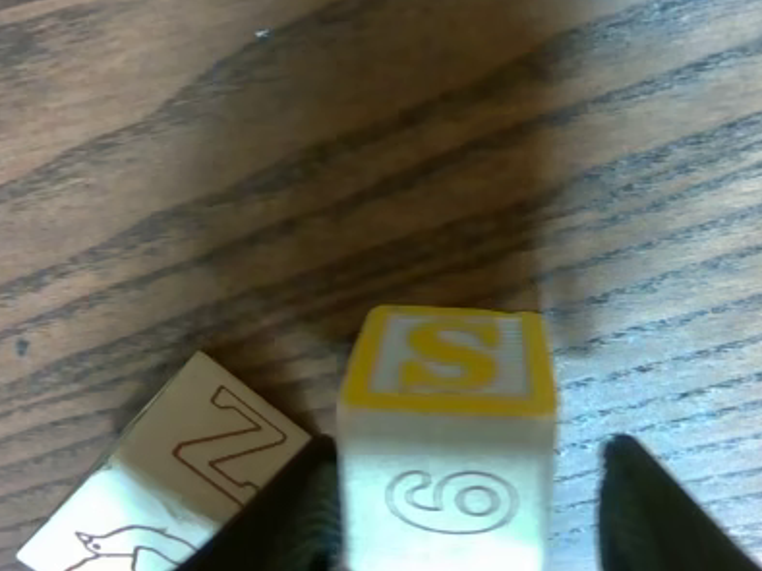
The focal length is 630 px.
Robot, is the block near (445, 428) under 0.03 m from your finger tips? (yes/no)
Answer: yes
